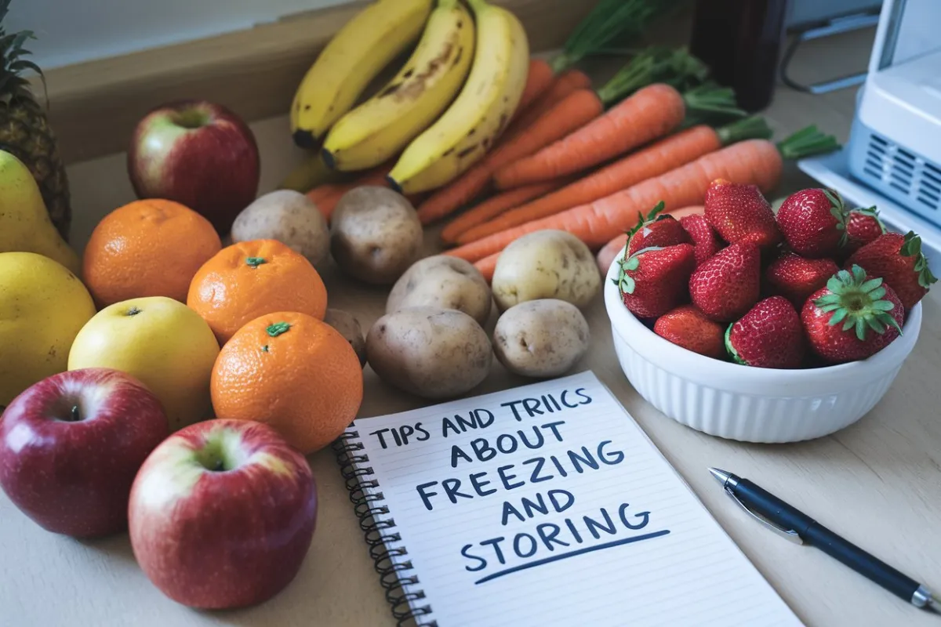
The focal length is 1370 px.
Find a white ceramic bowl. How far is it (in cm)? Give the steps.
Pixel: (748, 385)
Edge pixels: (621, 366), (881, 396)
Size in pixels = √((881 − 621)² + (396 − 366)²) = 262 px
Actual size ≈ 12.2 cm
Depth = focal length × actual size ÷ size in pixels = 1370 × 12.2 ÷ 262 = 63.8 cm
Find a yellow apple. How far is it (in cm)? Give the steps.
Pixel: (154, 353)
Edge pixels: (91, 319), (208, 382)
Size in pixels = √((208 − 91)² + (382 − 319)²) = 133 px
Actual size ≈ 6.2 cm
Depth = focal length × actual size ÷ size in pixels = 1370 × 6.2 ÷ 133 = 63.9 cm
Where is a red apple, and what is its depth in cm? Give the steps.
Pixel: (222, 514)
Edge pixels: (168, 595), (277, 433)
Size in pixels = √((277 − 168)² + (595 − 433)²) = 195 px
Actual size ≈ 7.9 cm
Depth = focal length × actual size ÷ size in pixels = 1370 × 7.9 ÷ 195 = 55.5 cm
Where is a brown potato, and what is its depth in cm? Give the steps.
Pixel: (429, 352)
Edge pixels: (366, 342), (492, 360)
Size in pixels = √((492 − 366)² + (360 − 342)²) = 127 px
Actual size ≈ 6.3 cm
Depth = focal length × actual size ÷ size in pixels = 1370 × 6.3 ÷ 127 = 68.0 cm
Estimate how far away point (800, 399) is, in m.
0.62
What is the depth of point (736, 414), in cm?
63.9
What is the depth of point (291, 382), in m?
0.61
